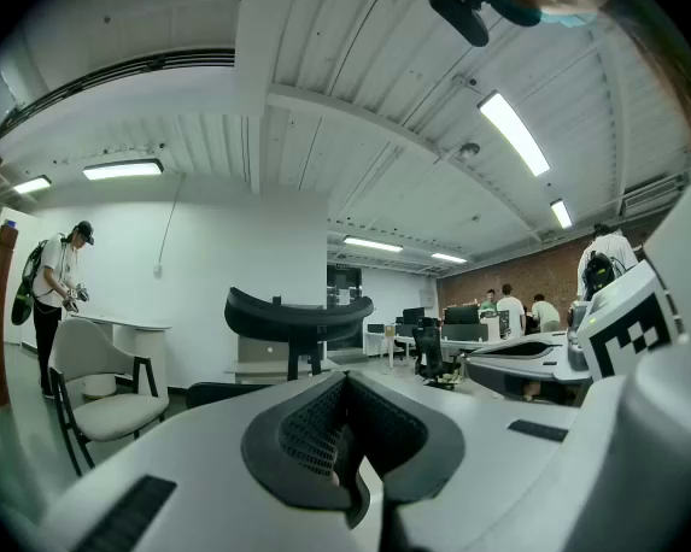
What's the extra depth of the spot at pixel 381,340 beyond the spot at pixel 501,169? 3.39 m.
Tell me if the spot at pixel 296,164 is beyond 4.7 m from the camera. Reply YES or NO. NO.
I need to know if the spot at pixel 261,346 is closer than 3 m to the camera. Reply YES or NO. YES.
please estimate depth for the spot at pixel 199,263 1.62 m.
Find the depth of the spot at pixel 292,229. 2.14 m.
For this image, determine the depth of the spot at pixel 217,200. 1.84 m.
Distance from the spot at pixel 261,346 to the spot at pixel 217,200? 1.76 m.
